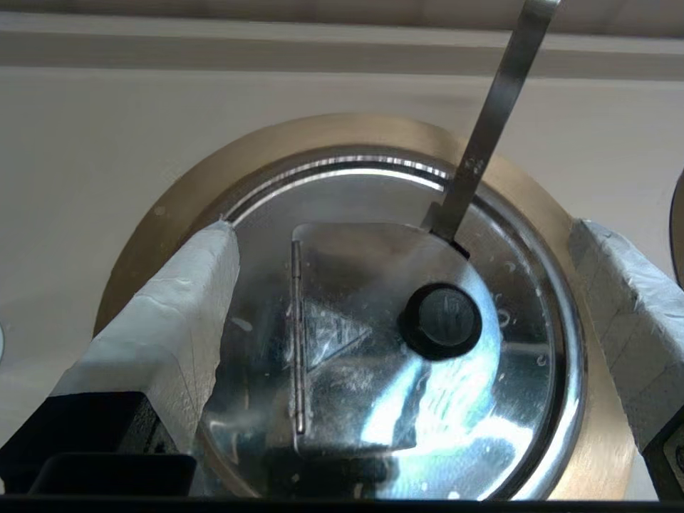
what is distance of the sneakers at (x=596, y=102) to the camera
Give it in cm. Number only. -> Not in view
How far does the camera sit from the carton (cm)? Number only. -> Not found
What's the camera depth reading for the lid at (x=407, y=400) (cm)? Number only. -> 24.2
